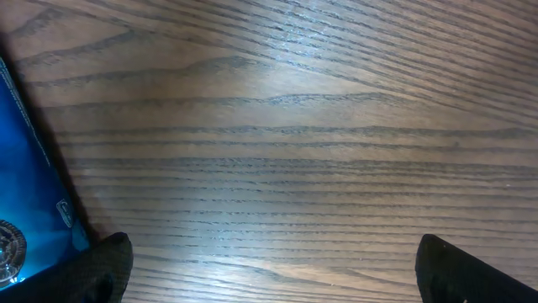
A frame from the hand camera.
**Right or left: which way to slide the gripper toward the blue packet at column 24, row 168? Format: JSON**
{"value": "left"}

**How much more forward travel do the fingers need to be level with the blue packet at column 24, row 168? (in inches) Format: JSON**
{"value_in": 1.3}

